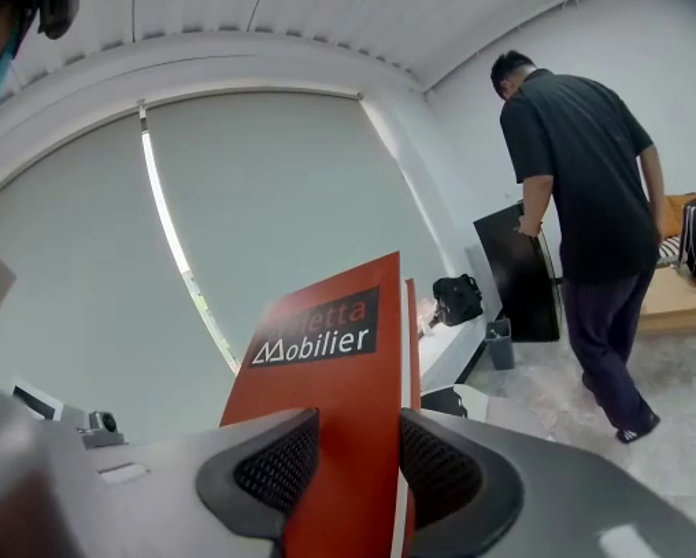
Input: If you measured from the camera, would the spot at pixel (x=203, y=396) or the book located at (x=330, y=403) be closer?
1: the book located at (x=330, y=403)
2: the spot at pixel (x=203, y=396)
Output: 1
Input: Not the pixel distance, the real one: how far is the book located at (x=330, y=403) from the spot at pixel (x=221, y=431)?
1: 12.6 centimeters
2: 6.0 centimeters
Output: 2
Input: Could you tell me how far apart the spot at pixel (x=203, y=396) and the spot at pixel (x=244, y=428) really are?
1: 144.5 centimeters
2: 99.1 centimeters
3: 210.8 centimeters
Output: 2
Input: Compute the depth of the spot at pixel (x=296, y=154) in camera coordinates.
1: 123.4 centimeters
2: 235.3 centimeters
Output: 1
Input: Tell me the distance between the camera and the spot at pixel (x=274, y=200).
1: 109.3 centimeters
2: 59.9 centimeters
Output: 1
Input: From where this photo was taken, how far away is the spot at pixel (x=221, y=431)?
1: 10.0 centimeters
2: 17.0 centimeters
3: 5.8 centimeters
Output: 3
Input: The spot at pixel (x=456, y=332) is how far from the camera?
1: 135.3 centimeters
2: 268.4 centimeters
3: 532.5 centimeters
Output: 1
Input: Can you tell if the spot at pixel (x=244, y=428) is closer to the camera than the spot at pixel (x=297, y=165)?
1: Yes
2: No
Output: 1
